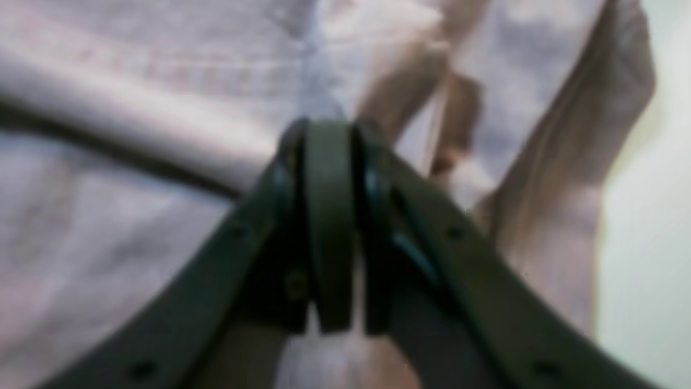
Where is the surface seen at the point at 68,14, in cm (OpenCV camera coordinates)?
(-7.7, -5.0, 14.1)

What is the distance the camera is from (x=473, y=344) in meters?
0.065

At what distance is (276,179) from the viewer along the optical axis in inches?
3.78

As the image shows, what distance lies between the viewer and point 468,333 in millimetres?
67

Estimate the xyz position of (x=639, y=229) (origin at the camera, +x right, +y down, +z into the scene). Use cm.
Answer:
(8.6, 1.0, 14.6)

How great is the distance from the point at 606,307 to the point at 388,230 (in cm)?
8.9

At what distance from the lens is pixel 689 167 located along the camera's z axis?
150 mm

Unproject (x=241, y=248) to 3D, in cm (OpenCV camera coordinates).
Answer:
(-1.7, 0.9, 8.1)

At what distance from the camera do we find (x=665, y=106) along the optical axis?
0.498 ft

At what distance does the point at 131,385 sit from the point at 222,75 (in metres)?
0.101

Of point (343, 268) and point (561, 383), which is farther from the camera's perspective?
point (343, 268)

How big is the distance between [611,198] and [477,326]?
104mm

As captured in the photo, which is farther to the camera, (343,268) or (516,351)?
(343,268)

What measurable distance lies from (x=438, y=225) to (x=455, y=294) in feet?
0.055

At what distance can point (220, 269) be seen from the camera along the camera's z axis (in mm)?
77

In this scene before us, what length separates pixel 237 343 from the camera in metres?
0.073

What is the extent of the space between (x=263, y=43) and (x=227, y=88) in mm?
16

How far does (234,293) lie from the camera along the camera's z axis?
72 mm

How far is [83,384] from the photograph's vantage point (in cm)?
5.6

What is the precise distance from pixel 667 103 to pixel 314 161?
0.119m
